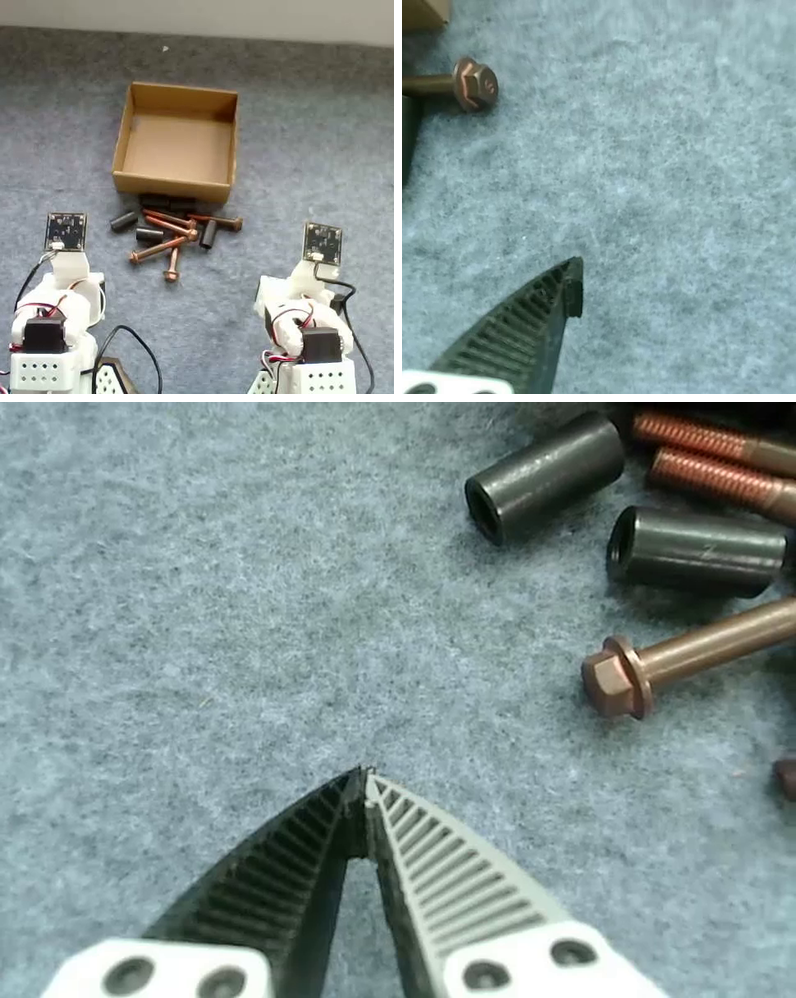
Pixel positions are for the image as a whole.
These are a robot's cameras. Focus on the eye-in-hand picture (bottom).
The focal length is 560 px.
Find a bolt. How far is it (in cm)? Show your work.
Position in the image: (684, 657)
Edges: (585, 686), (774, 645)
Size in pixels = √((774 − 585)² + (686 − 645)²) = 193 px
Real size ≈ 4.2 cm
Depth = focal length × real size ÷ size in pixels = 560 × 4.2 ÷ 193 = 12.2 cm
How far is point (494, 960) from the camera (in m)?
0.074
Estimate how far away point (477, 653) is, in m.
0.141
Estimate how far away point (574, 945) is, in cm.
7.8
